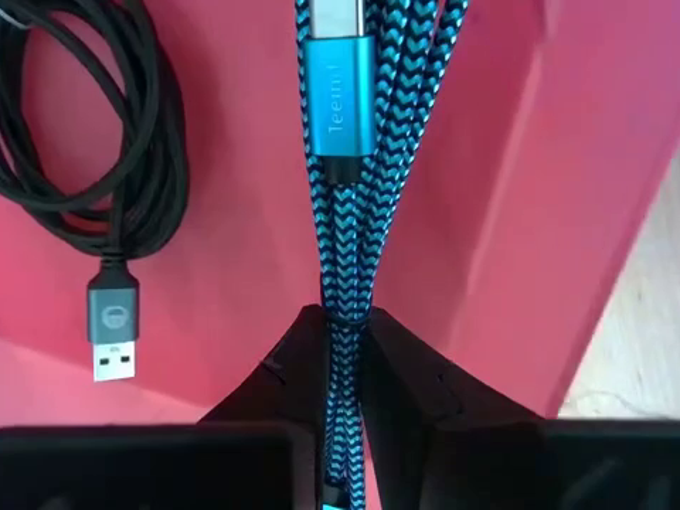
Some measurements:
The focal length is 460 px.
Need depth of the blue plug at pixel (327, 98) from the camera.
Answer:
Around 6.6 cm.
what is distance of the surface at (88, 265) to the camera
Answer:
Around 16.8 cm.
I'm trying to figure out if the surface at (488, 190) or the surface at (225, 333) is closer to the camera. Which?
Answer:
The surface at (488, 190).
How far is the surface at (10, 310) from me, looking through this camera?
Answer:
Around 18.5 cm.
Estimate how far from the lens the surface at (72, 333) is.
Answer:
Around 18.1 cm.
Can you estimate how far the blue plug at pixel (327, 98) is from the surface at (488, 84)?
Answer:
Around 7.4 cm.
